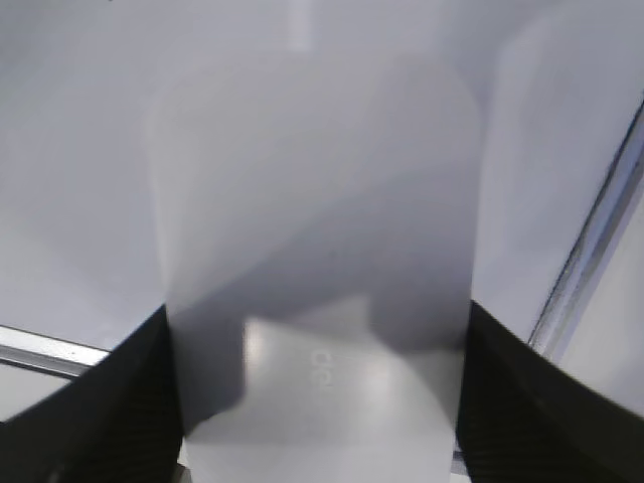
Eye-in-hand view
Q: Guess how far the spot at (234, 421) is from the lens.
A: Roughly 110 mm.
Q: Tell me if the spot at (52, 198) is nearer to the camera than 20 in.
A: Yes.
